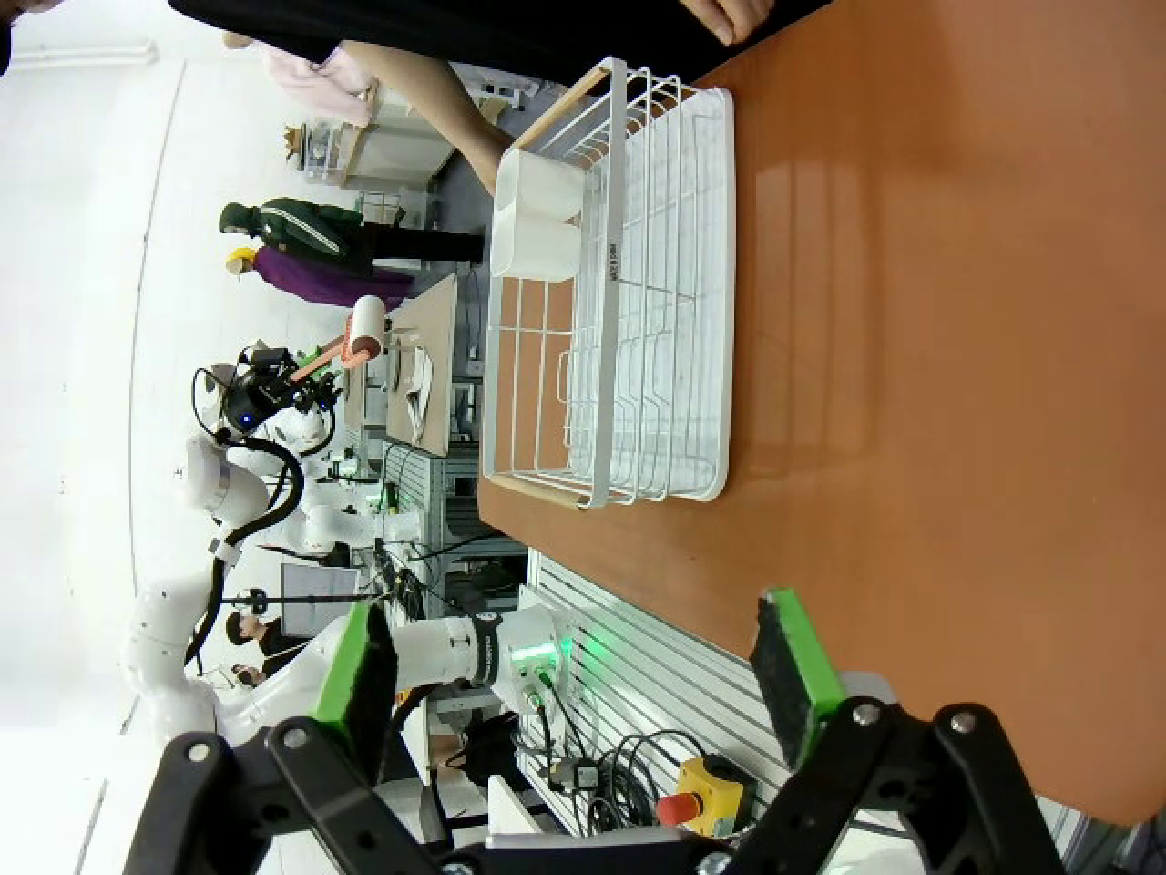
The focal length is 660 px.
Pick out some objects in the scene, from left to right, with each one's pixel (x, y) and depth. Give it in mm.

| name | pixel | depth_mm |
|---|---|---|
| white wire dish rack | [611, 383] | 549 |
| yellow emergency stop box | [726, 792] | 665 |

